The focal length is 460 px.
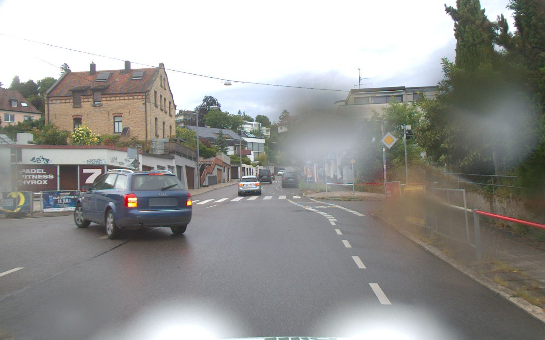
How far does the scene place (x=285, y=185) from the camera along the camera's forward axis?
47.0 metres

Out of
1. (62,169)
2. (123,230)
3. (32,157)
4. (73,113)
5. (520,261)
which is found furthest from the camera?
(73,113)

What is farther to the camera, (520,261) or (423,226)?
(423,226)

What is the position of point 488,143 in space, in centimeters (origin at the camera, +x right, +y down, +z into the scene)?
(541, -58, 1172)

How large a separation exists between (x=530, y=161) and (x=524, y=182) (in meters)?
0.57

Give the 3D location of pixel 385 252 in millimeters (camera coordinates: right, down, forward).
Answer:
(2061, 1537, 8683)

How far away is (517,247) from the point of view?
833cm

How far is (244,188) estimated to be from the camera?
34.1 meters

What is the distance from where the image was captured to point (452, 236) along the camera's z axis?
883 centimetres

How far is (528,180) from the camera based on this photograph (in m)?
8.91

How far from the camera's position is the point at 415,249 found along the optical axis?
363 inches

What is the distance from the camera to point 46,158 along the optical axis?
2556cm

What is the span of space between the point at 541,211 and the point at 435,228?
2101mm

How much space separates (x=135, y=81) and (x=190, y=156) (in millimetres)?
13006

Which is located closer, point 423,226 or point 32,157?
point 423,226

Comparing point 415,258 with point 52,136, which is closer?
point 415,258

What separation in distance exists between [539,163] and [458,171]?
612cm

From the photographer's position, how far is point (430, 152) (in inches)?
565

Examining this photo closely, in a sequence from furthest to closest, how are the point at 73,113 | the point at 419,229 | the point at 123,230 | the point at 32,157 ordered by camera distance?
1. the point at 73,113
2. the point at 32,157
3. the point at 419,229
4. the point at 123,230

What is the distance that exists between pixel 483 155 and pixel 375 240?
13.3 feet

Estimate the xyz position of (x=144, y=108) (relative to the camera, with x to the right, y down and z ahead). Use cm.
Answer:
(-1488, -635, 5157)

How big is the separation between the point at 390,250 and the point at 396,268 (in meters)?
1.69

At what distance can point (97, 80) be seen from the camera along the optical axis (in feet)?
181
